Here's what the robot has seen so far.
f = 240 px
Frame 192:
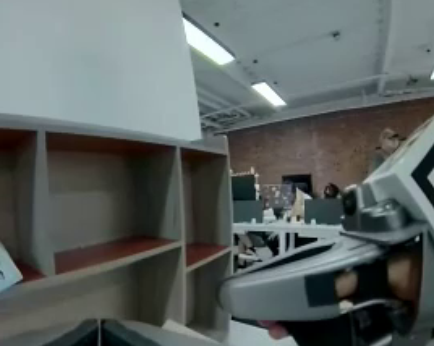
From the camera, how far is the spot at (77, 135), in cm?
Roughly 31.9 cm.
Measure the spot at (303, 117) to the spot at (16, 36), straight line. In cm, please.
Roughly 528.8 cm.
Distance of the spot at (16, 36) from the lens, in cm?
Roughly 34.1 cm.
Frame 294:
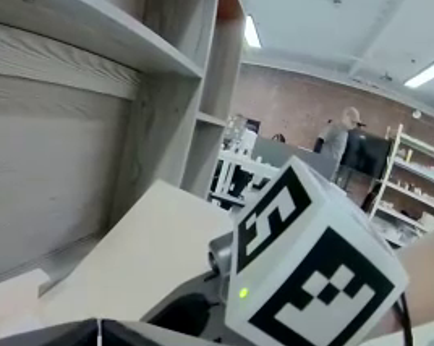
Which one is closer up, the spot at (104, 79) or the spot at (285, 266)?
The spot at (285, 266).
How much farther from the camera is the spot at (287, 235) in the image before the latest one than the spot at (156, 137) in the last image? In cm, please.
240.9 cm.
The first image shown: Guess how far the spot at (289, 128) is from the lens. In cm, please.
Roughly 523.2 cm.
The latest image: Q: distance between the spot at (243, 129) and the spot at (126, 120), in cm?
Roughly 256.9 cm.
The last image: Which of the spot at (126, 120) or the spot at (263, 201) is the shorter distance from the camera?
The spot at (263, 201).
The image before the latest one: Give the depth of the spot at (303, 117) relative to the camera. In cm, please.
Roughly 514.9 cm.
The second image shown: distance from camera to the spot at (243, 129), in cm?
Roughly 294.9 cm.
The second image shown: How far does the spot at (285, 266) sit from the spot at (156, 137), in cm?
Roughly 38.1 cm.
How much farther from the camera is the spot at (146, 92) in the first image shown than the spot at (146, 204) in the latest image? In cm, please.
26.1 cm.
